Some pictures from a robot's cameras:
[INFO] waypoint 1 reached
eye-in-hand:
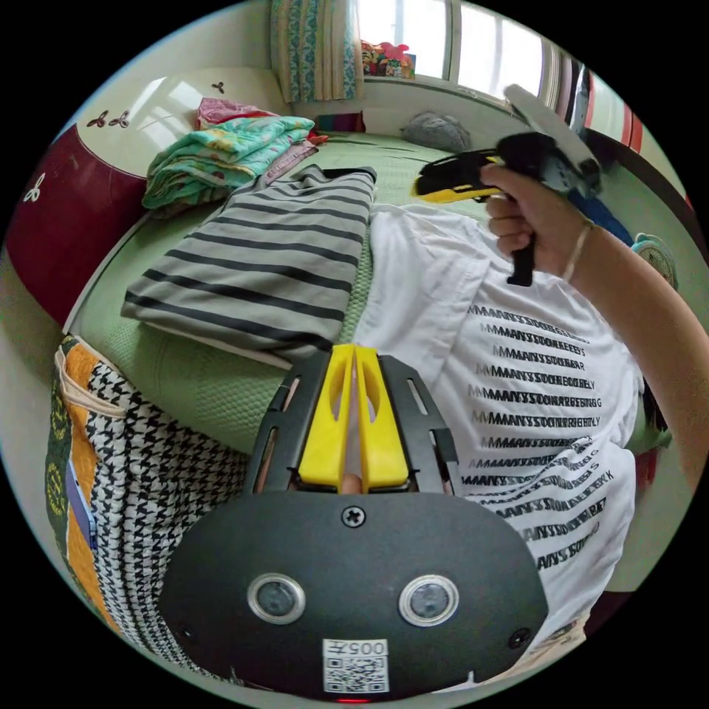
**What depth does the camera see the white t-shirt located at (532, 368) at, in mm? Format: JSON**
{"estimate_mm": 227}

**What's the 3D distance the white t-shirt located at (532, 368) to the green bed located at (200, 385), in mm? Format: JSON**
{"estimate_mm": 442}

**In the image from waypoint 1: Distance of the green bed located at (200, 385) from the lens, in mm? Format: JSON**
{"estimate_mm": 216}

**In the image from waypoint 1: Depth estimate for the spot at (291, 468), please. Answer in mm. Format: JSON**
{"estimate_mm": 63}

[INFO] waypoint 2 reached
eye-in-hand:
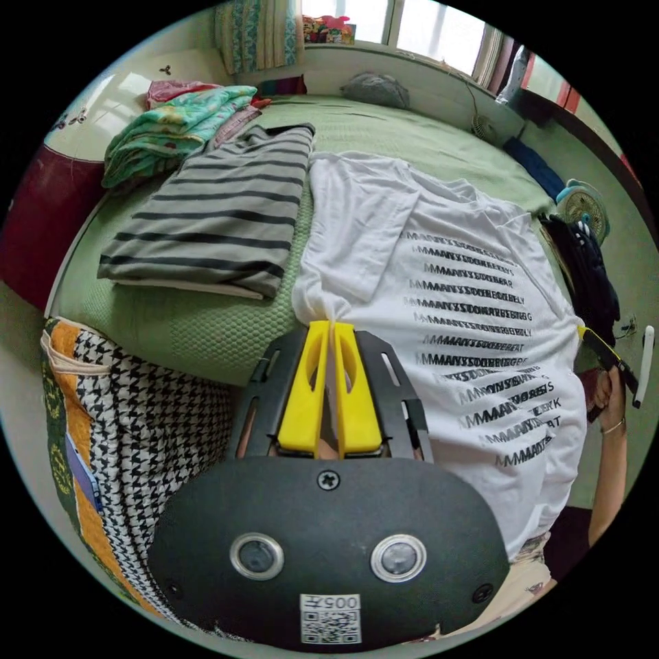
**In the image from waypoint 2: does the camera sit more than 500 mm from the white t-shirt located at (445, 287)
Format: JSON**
{"estimate": false}

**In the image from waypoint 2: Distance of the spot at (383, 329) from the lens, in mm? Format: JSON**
{"estimate_mm": 242}

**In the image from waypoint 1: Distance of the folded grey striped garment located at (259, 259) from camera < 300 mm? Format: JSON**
{"estimate": true}

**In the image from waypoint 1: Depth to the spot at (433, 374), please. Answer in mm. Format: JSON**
{"estimate_mm": 230}

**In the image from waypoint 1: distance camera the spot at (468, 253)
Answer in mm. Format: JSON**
{"estimate_mm": 288}

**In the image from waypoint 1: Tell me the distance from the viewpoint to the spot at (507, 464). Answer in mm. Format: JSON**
{"estimate_mm": 203}

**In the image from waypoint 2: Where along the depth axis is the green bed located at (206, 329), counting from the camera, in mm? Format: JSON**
{"estimate_mm": 226}

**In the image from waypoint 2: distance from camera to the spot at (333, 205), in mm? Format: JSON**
{"estimate_mm": 268}

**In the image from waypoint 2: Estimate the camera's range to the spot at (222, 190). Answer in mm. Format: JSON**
{"estimate_mm": 223}

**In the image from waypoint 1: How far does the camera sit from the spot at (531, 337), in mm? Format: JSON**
{"estimate_mm": 243}

